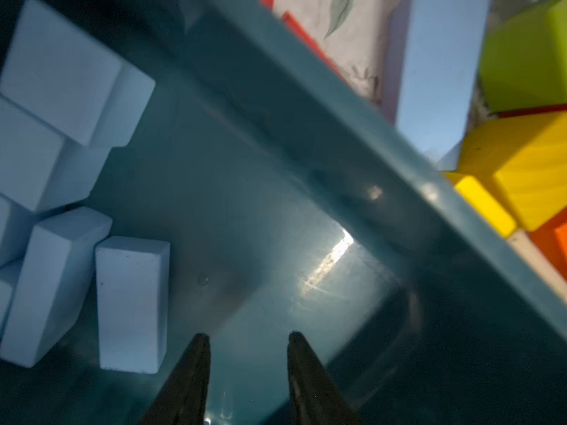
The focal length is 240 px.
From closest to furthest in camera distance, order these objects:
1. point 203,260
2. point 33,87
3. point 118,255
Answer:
1. point 33,87
2. point 118,255
3. point 203,260

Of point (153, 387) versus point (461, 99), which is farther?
point (153, 387)

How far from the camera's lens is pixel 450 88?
0.304 ft

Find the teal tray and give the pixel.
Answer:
(298,121)

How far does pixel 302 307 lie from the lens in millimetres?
126

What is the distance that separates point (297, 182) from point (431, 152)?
5.2 centimetres

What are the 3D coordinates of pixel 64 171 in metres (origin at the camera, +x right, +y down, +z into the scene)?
(-0.077, -0.013, 0.074)

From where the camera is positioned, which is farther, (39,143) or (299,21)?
(299,21)

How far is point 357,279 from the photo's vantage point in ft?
0.411

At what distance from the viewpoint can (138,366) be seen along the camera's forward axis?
0.102 m

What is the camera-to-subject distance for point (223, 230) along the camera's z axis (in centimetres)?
11.1

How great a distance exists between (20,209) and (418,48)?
0.151m

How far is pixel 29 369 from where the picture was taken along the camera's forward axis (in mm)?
98

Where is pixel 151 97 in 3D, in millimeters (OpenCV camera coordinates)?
(-55, -45, 92)

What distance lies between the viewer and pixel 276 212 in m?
0.111

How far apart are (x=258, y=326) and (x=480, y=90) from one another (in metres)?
0.141

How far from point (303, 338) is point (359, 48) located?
0.344 ft

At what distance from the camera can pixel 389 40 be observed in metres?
0.099
